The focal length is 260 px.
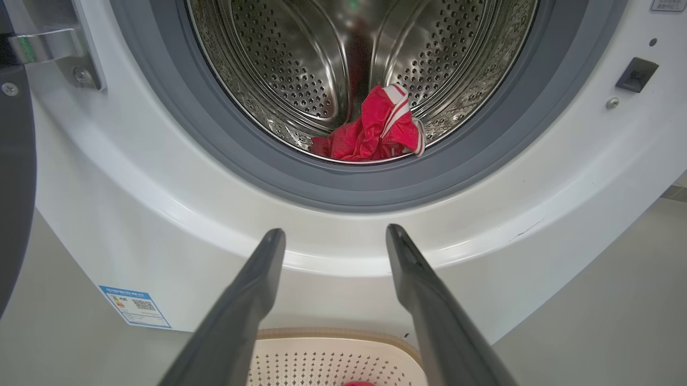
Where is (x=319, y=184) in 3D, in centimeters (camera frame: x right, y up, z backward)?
(-2.0, 0.2, -24.6)

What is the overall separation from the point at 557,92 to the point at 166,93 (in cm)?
28.4

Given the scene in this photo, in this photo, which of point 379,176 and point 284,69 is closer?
point 379,176

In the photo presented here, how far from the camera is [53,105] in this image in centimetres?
18.4

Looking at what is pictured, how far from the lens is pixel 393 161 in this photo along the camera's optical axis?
30.4cm

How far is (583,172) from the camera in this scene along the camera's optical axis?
0.22m

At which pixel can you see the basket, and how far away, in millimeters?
[333,356], 342 millimeters

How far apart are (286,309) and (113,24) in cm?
32.7

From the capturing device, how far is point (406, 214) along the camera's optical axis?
10.20 inches

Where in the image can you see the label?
(134, 306)

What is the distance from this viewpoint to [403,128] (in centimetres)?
28.9

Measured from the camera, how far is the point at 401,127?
0.949 feet

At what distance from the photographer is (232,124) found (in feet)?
0.77

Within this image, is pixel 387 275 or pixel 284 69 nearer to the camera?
pixel 387 275

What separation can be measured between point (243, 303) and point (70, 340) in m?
0.53

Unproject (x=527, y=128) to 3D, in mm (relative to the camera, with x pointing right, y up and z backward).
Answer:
(145, 45, -200)

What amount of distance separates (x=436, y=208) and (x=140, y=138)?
26.6 cm

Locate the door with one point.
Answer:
[14, 188]

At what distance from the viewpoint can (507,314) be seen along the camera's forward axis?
0.34 meters
